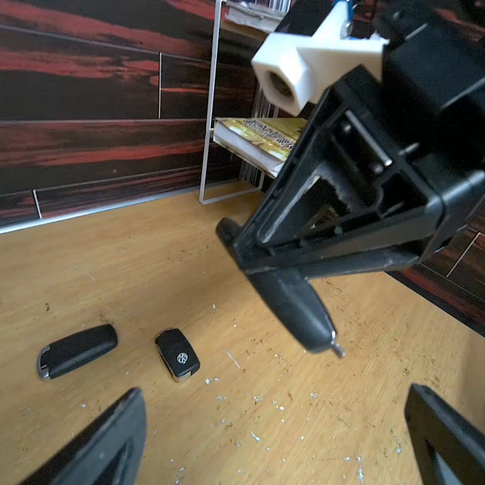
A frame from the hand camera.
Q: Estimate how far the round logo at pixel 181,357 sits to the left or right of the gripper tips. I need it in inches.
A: 4.4 inches to the left
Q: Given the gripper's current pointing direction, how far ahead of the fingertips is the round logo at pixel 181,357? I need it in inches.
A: Roughly 6.9 inches
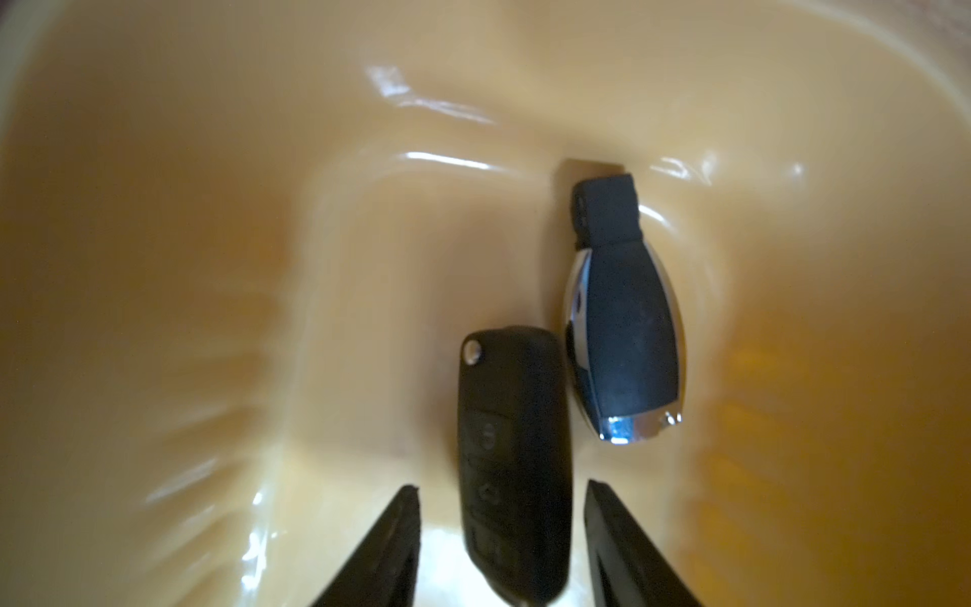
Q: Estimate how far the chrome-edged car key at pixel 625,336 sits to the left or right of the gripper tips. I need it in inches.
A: 1.5 inches to the right
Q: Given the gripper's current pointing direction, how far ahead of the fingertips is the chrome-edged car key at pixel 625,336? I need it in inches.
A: Roughly 0.9 inches
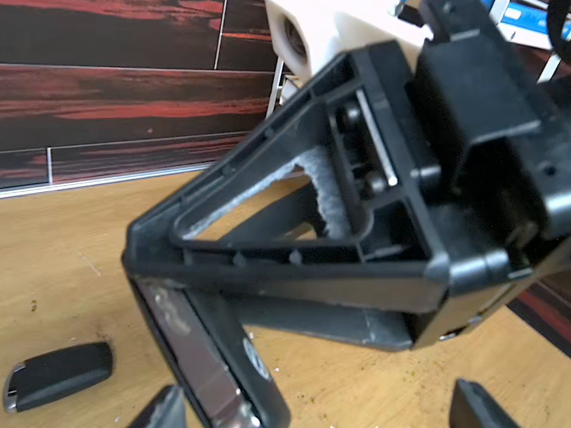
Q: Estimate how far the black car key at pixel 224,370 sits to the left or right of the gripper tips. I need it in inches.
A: 0.8 inches to the left
